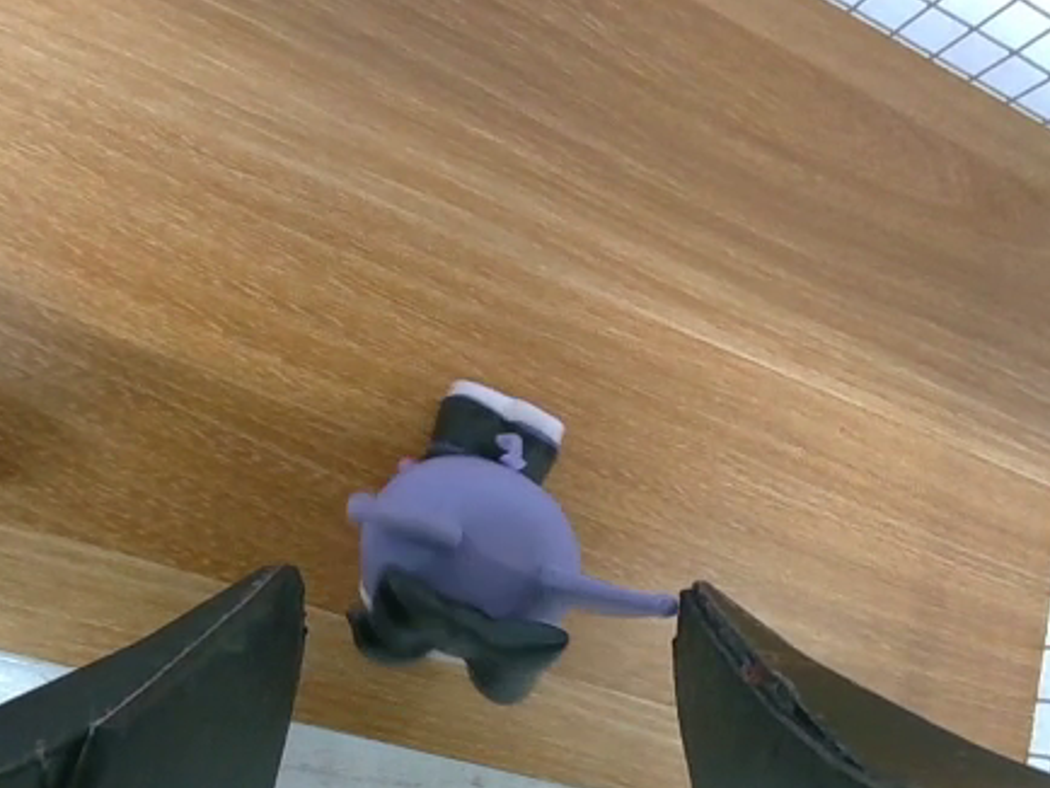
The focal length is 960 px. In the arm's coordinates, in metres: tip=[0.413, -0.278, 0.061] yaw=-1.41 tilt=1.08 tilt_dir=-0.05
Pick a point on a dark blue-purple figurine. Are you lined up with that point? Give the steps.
Dark blue-purple figurine: pixel (470, 549)
Spot straight below the gripper: (485, 594)
Error right in the image: about -0.005 m
Error up in the image: about 0.006 m
Image right, in the arm's axes = (cos(yaw), sin(yaw)) = (cos(-1.41), sin(-1.41)) = (0.160, -0.987)
Image up, in the arm's axes = (-sin(yaw), cos(yaw)) = (0.987, 0.160)
Move = error right * image right + error up * image up = -0.005 * (0.160, -0.987) + 0.006 * (0.987, 0.160) = (0.005, 0.006) m
New position = tip + move = (0.413, -0.278) + (0.005, 0.006) = (0.418, -0.272) m
Length of the move = sqrt(0.005^2 + 0.006^2) = 0.008 m
Lined up (within 0.02 m)? 0.008 < 0.02, so yes
